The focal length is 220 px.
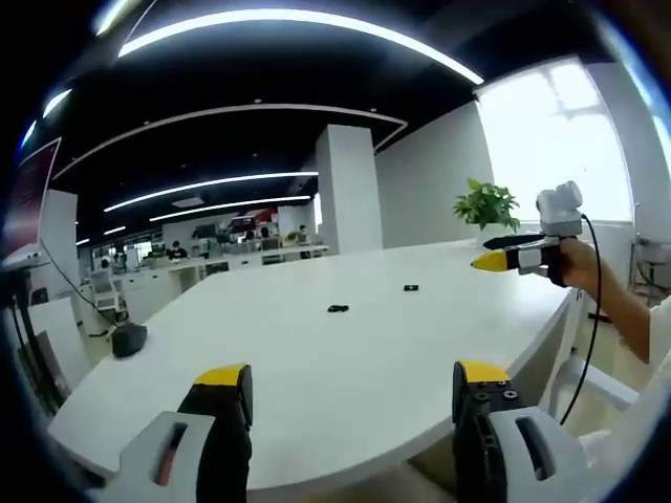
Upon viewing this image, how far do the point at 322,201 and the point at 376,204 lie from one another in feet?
2.760

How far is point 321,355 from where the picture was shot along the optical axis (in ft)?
0.699

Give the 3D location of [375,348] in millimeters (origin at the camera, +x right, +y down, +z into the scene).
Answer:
(32, 88, 217)

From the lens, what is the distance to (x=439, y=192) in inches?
113.98

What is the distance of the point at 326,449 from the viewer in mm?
94

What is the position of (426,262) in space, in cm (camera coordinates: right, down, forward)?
(26.7, -0.2, 70.1)

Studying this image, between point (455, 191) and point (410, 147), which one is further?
point (410, 147)

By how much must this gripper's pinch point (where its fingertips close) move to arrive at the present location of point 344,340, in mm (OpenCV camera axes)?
(2, 38, 121)

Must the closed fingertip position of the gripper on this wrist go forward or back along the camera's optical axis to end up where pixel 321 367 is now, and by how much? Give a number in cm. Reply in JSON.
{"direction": "forward", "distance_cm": 6.7}

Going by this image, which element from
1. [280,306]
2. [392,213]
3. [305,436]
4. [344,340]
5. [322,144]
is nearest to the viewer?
[305,436]

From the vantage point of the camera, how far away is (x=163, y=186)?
3697 millimetres

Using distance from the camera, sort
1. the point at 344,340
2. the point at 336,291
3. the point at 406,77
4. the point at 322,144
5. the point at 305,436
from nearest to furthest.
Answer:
the point at 305,436 → the point at 344,340 → the point at 336,291 → the point at 406,77 → the point at 322,144

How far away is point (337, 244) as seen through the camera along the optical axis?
10.202 ft

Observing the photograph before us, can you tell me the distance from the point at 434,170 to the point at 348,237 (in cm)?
164.5

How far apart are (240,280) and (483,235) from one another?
3.614 feet

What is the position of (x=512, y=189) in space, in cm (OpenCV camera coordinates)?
(191.7, -85.1, 191.3)

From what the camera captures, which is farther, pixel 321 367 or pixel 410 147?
pixel 410 147

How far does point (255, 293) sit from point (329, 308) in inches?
9.78

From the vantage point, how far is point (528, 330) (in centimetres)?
18.0

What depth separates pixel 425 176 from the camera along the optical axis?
3109mm

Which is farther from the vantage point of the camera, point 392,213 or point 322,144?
point 392,213

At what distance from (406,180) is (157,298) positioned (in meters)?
3.980

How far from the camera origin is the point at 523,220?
1.845 meters

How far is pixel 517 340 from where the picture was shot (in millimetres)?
171

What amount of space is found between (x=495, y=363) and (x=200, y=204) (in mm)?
6326

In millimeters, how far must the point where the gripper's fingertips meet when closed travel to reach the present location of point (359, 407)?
53

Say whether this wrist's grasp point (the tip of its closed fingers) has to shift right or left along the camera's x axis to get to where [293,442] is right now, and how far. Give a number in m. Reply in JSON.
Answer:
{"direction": "left", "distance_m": 0.029}
